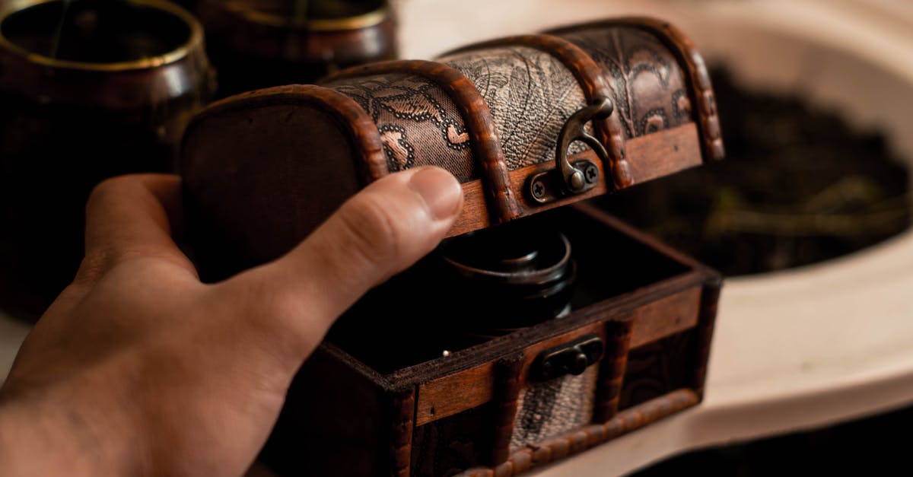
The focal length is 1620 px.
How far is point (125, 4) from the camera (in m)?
0.501
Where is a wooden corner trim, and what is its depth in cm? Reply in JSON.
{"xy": [471, 119], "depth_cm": 41.2}
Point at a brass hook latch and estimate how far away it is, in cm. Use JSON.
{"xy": [563, 166], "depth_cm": 42.2}
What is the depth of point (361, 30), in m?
0.512
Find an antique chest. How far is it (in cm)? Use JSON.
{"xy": [507, 263], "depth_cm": 45.1}
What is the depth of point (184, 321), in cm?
35.2
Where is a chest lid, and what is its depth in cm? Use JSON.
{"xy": [459, 128], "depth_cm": 41.2}
